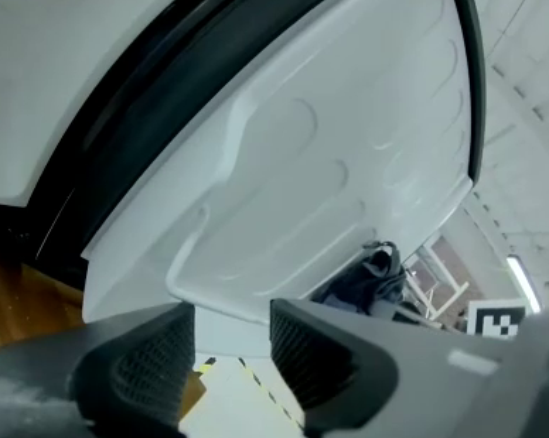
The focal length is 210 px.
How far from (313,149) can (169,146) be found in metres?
0.096

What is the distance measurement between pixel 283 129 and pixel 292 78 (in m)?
0.031

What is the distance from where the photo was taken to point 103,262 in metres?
0.100

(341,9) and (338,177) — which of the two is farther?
(338,177)

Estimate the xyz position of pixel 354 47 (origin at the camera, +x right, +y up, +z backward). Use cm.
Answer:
(5.6, 10.5, -11.0)

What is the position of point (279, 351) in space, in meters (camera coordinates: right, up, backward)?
(0.005, -0.072, -0.110)

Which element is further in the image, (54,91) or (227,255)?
(227,255)

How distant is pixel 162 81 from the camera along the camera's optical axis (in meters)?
0.084

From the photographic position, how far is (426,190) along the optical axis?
10.16 inches

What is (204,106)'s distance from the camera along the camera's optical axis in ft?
0.329

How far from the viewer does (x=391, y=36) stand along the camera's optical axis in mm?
114

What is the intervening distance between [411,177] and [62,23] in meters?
0.333

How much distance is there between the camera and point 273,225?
17.7 cm

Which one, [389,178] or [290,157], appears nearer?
[290,157]

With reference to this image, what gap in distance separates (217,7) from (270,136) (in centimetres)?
7.9

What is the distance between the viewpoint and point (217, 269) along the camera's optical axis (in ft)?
0.611

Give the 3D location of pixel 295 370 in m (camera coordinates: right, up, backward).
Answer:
(0.012, -0.072, -0.093)

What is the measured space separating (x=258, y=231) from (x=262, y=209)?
2.1 cm

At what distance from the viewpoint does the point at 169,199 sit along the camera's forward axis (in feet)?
0.279

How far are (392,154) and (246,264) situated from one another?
16.9 centimetres

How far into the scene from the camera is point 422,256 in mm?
2762
